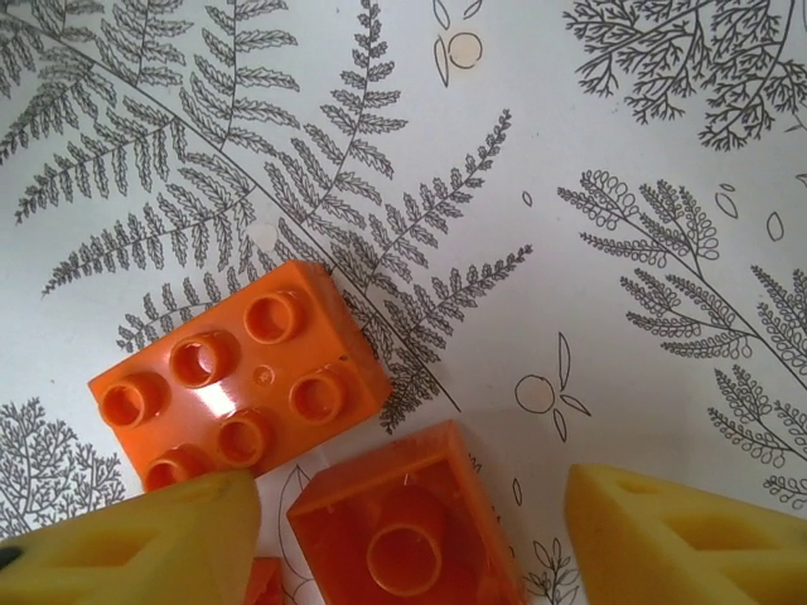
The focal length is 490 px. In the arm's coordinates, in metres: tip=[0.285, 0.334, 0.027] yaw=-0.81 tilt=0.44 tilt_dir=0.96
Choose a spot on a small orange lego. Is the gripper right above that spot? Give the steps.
Small orange lego: at (272, 372)
Spot straight below the gripper: (413, 489)
Error right in the picture ≈ -0.025 m
Error up in the picture ≈ 0.023 m
Picture right, in the arm's axes = (cos(yaw), sin(yaw)) = (cos(-0.81), sin(-0.81)) = (0.689, -0.724)
Picture up, in the arm's axes = (-sin(yaw), cos(yaw)) = (0.724, 0.689)
Move = error right · picture right + error up · picture up = -0.025 · (0.689, -0.724) + 0.023 · (0.724, 0.689) = (-0.001, 0.034) m
Target = tip + move = (0.285, 0.334) + (-0.001, 0.034) = (0.284, 0.368) m
Length of the move = √((-0.001)² + 0.034²) = 0.034 m
Lined up (within 0.02 m)? 0.034 ≥ 0.02, so no
